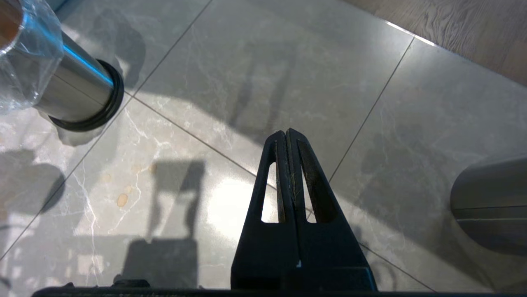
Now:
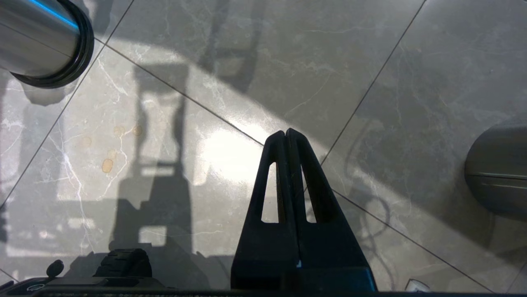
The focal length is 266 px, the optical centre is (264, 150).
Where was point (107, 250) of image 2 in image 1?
[111, 283]
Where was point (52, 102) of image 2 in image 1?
[80, 143]
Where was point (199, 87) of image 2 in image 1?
[210, 131]
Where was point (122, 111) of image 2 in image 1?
[141, 151]
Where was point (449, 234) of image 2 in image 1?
[444, 268]
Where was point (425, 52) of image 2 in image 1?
[403, 103]
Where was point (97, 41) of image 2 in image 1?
[126, 94]
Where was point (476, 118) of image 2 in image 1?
[454, 158]
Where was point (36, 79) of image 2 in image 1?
[70, 124]
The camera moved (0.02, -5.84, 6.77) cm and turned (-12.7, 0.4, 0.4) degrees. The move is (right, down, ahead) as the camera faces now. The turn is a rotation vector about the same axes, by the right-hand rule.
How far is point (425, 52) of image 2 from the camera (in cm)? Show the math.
In image 1: (403, 103)
Lens distortion: small
Corrected for the turn = (403, 103) rotated by (12.7, -0.4, -0.4) degrees = (409, 38)
Parallax in x = 409 - 425 = -16 px
Pixels from centre = 409 - 264 = 145 px
Depth = (focal length * move right - pixels from centre * move ahead) / parallax = (266 * 0.02 - 145 * 6.77) / (-16) = (5.32 - 981.65) / (-16) = -976.33 / (-16) = 61.0 cm
